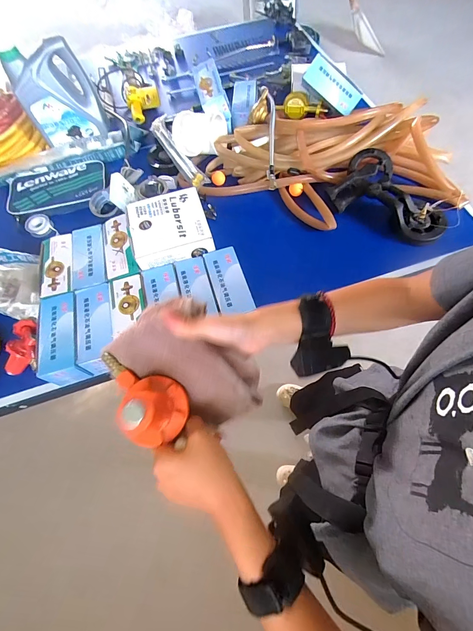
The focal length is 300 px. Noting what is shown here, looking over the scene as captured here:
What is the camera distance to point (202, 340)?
32.5 cm

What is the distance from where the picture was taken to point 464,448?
0.18m

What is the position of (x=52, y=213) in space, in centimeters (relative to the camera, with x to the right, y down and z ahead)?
(-52.0, -29.0, 89.7)

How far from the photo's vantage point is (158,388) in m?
0.33

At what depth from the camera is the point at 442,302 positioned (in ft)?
0.92

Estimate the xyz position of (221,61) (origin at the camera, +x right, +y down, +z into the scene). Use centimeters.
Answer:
(-5.6, -102.1, 121.8)

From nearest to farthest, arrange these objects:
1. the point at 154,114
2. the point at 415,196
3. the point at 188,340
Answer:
the point at 188,340 < the point at 415,196 < the point at 154,114

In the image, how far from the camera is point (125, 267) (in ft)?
2.34

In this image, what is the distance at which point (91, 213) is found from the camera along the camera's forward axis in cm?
86.2

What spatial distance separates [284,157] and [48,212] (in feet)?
2.27

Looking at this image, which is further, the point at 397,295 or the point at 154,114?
the point at 154,114

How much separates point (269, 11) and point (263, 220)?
3.825 feet

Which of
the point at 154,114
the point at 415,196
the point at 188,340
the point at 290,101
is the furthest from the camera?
the point at 154,114

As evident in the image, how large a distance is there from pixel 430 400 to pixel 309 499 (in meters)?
0.28

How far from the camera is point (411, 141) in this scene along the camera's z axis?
0.82 meters

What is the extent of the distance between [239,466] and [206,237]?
928 mm

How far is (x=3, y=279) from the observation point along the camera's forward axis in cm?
70.1

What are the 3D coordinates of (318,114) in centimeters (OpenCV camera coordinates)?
(27.8, -67.0, 98.6)

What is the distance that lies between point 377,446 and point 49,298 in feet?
2.29

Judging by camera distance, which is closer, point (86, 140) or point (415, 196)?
point (415, 196)

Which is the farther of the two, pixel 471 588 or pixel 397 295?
pixel 397 295

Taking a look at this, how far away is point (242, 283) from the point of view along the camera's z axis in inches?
26.24

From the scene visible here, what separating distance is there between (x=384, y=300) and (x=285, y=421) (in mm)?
1077
